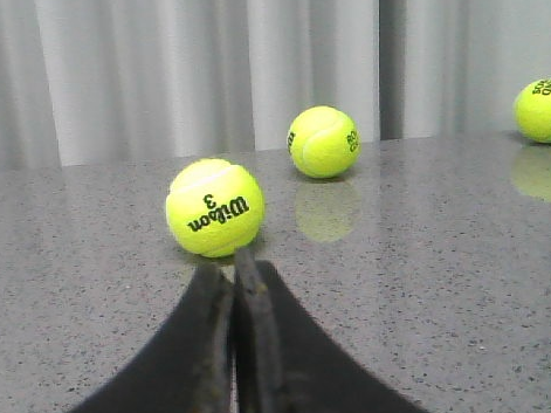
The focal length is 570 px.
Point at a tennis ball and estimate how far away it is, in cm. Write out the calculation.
Location: (215, 200)
Endpoints: (165, 208), (263, 208)
Size in the image = 263 - 165 = 98 px
Real size ≈ 6.7 cm
Depth = focal length × real size / size in the image = 570 × 6.7 / 98 = 39.0 cm
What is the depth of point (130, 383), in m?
0.070
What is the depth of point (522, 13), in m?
0.645
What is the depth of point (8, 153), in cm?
68.9
